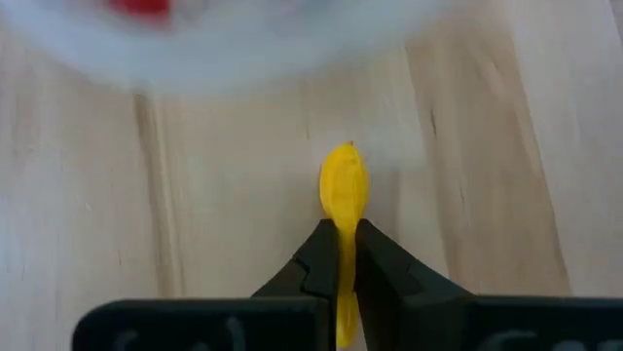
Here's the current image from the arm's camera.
### Estimate the camera's range to the spot at pixel 41,273. Answer in cm.
12.3 cm

### Estimate the camera's range to the spot at pixel 584,248. Answer in cm.
13.8 cm

### Estimate the camera's range to the spot at pixel 9,81. Answer in cm.
13.6 cm

### Estimate the camera's range to the spot at pixel 500,166. Answer in cm.
14.1 cm

### Estimate the camera's range to the spot at pixel 587,198. Answer in cm.
14.3 cm

### Estimate the camera's range to the spot at pixel 552,107. Answer in cm.
14.8 cm

